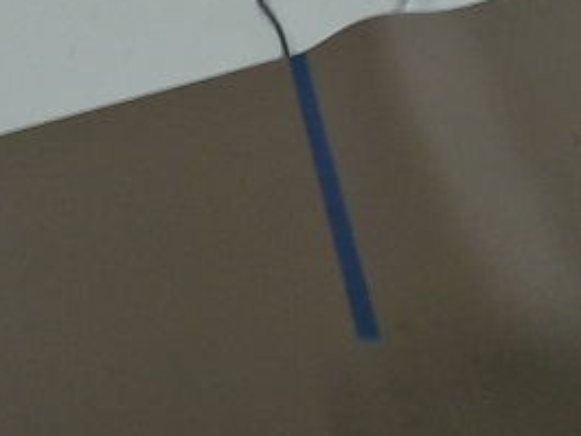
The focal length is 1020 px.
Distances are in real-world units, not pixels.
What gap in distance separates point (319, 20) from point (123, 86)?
0.489ft

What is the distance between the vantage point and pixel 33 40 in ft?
2.629

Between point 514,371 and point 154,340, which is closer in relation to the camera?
point 514,371

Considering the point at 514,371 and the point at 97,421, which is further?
the point at 97,421

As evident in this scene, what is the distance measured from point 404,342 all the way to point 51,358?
165 mm

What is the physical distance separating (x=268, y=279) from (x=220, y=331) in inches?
1.32

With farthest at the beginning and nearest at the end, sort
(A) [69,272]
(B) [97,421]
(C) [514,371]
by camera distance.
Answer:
(A) [69,272]
(B) [97,421]
(C) [514,371]

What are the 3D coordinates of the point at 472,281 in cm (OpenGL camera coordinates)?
(8.1, -2.8, -44.9)

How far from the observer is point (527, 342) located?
425 mm

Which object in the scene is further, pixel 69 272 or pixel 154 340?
pixel 69 272

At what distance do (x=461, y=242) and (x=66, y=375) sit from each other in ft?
0.624

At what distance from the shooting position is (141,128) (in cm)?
56.1

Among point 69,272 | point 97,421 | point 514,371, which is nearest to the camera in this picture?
point 514,371

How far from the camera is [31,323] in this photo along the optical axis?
0.496 m

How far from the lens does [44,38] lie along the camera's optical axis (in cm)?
80.0

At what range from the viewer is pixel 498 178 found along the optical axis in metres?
0.479

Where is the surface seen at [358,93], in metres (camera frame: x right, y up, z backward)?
(0.036, 0.066, -0.533)

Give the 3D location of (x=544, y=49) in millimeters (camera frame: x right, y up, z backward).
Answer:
(132, 88, -521)

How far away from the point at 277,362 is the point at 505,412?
10.2 centimetres

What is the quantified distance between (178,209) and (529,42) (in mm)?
201

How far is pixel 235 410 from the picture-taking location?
44.0 centimetres

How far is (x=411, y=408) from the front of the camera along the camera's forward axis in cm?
42.0

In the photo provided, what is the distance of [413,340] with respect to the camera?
43.9cm
